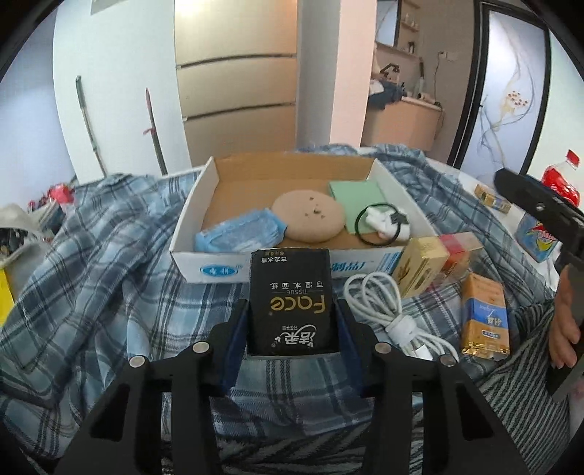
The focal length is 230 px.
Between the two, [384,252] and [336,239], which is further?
[336,239]

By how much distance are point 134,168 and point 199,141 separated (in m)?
0.746

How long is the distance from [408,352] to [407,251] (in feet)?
0.261

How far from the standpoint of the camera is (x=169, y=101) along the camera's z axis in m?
1.010

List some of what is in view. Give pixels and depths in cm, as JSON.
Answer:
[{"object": "black rectangular tissue pack", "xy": [291, 301], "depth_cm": 11.3}, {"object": "white cardboard box", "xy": [219, 272], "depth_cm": 17.4}]

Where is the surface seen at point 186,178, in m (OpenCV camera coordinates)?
(-0.165, -0.107, 0.313)

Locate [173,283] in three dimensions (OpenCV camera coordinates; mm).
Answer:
(-108, 34, 183)

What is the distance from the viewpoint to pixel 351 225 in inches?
9.67

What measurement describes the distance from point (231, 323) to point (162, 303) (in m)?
0.116

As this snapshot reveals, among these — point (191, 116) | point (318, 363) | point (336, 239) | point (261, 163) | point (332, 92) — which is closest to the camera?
point (318, 363)

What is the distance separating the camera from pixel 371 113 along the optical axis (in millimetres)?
1187

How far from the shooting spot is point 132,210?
24.4cm

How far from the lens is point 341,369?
0.140 m

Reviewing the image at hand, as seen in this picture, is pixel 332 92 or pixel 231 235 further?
pixel 332 92

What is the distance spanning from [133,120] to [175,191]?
4.228ft

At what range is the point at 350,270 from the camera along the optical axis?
0.186 m

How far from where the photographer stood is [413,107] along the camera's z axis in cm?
115.2

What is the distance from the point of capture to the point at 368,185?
0.973 feet
